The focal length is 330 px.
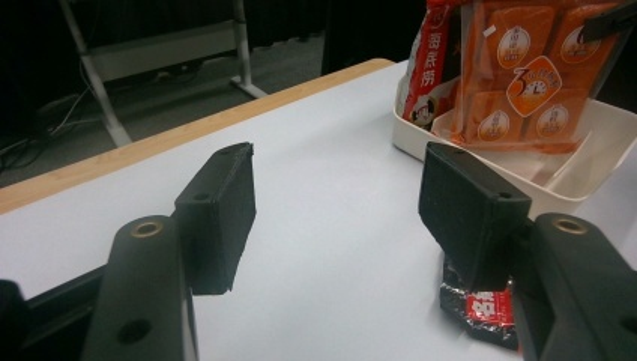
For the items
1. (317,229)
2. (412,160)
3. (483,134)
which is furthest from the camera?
(412,160)

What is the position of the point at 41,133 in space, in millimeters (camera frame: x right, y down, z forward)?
(-1281, -221, 1495)

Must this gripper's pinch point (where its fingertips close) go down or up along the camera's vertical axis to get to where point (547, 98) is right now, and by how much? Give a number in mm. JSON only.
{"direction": "up", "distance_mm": 84}

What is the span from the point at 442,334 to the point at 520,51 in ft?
0.909

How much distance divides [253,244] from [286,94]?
338 mm

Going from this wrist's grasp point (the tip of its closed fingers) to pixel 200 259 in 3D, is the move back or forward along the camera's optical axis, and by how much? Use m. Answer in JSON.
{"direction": "back", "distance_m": 0.030}

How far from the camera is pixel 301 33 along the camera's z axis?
2626 mm

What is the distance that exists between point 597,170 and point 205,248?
0.428 meters

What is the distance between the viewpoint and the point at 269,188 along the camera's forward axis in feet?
1.230

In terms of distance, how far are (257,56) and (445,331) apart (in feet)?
7.993

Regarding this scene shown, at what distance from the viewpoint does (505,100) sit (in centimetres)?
34.7

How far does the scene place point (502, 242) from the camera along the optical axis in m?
0.077

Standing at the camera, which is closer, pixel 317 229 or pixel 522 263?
pixel 522 263

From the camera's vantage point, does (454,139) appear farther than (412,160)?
No

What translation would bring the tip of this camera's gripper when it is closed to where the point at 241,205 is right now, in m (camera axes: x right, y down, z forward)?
(-0.026, 0.011, -0.016)

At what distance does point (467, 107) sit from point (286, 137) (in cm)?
23.1

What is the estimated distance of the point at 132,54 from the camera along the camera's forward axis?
1522 millimetres

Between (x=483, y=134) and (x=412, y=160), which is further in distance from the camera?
(x=412, y=160)

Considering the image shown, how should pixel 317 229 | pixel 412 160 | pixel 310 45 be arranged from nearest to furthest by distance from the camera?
pixel 317 229
pixel 412 160
pixel 310 45

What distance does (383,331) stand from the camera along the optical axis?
0.839 feet

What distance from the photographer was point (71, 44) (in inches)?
67.19

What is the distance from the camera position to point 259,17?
2321 mm

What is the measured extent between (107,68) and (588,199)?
176.9 cm

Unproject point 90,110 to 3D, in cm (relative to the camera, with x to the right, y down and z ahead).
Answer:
(-123.6, -38.2, 175.9)

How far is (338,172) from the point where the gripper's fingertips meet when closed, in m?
0.294

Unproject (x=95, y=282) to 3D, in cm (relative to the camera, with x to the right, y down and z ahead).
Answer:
(-4.6, 2.1, 6.7)

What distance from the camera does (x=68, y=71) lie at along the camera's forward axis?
1.751 meters
